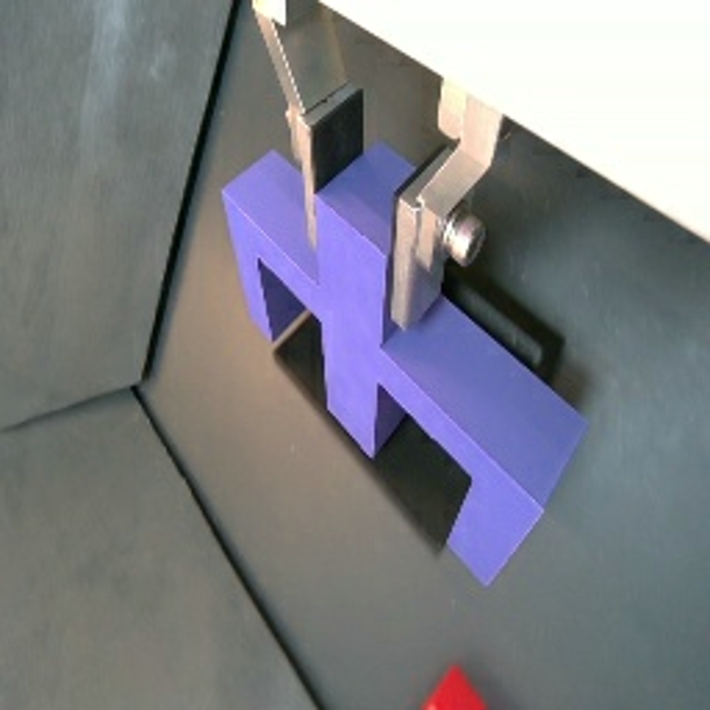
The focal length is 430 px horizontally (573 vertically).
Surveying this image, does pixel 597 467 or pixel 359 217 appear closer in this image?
pixel 359 217

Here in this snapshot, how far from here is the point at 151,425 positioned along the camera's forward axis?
0.38 metres

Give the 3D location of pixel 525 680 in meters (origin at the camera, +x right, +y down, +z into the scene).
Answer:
(0.087, 0.120, 0.210)

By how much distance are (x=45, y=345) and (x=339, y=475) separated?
275mm

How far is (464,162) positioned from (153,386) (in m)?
0.35

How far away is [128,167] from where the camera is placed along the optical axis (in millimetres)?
319

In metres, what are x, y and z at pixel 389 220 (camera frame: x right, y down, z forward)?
(0.013, -0.031, 0.133)

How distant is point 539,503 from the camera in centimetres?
12.5

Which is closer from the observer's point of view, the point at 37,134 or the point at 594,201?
the point at 594,201

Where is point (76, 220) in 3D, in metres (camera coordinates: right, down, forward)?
(-0.209, -0.078, 0.331)

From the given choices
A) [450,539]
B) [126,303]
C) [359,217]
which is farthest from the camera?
[126,303]

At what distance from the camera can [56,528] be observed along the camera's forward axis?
13.75 inches

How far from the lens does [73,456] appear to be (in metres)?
0.38

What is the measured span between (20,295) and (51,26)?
0.515ft

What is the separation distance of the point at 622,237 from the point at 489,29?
0.14 metres

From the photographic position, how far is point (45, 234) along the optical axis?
0.33 m

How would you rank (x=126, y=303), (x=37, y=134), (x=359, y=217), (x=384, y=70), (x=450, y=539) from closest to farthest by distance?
(x=359, y=217) → (x=450, y=539) → (x=384, y=70) → (x=37, y=134) → (x=126, y=303)

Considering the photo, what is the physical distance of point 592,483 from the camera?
7.42 inches

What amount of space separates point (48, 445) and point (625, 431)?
0.44 metres

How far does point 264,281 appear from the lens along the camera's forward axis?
20.3cm

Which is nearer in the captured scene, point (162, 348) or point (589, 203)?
point (589, 203)

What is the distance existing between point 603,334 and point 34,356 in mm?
419

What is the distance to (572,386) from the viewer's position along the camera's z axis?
0.626 ft
